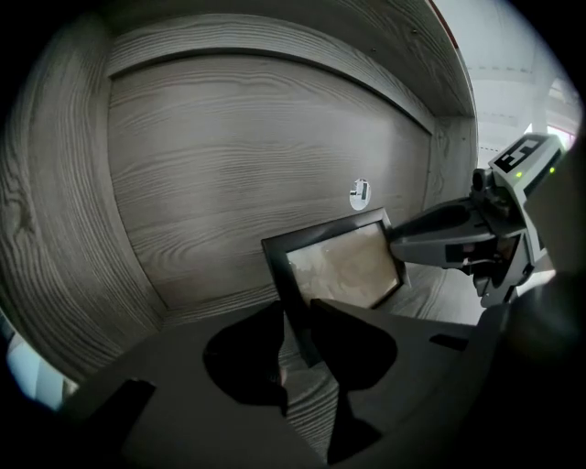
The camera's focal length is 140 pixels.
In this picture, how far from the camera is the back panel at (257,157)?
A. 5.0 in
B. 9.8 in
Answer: A. 5.0 in
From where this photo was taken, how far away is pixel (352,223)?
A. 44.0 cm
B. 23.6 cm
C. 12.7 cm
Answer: C. 12.7 cm
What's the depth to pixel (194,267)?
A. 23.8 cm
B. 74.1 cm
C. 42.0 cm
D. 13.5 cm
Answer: D. 13.5 cm
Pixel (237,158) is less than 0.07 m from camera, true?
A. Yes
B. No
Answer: B. No
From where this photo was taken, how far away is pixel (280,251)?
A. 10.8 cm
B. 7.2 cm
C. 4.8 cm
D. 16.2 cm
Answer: A. 10.8 cm
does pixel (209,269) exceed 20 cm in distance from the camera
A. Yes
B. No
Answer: B. No
